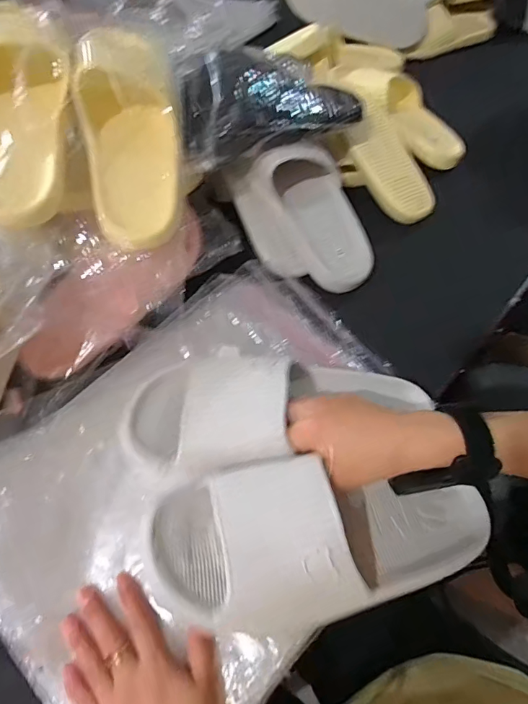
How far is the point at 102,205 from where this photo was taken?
0.418 metres

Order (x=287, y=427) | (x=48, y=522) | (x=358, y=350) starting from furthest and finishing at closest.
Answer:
(x=358, y=350)
(x=48, y=522)
(x=287, y=427)

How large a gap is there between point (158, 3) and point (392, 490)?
101.1 centimetres

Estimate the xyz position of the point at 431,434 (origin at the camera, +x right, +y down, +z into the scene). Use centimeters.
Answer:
(12.2, 6.0, 31.8)

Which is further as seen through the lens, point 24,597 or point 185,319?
point 185,319

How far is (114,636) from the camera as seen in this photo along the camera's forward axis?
354 mm

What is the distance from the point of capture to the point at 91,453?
1.371 feet

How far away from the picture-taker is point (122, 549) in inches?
15.57

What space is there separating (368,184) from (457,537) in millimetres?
464

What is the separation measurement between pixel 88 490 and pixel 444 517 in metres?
0.321

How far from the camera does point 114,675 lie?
0.334 m

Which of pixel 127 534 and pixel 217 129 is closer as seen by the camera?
pixel 127 534

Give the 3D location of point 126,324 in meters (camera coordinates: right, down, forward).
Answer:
(-0.148, -0.030, 0.472)

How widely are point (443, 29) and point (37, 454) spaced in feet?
3.405

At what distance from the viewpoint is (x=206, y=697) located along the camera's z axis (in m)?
0.329

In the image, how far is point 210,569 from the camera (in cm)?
31.9

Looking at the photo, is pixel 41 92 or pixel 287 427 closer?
pixel 287 427

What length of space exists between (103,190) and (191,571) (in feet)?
1.133

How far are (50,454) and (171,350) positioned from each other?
0.152 m

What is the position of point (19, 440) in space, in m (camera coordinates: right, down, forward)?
(-0.223, 0.080, 0.399)

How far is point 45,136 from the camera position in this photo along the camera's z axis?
0.406 meters

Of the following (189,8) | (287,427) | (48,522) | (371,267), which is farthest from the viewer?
(189,8)

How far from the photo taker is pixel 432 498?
1.256 ft
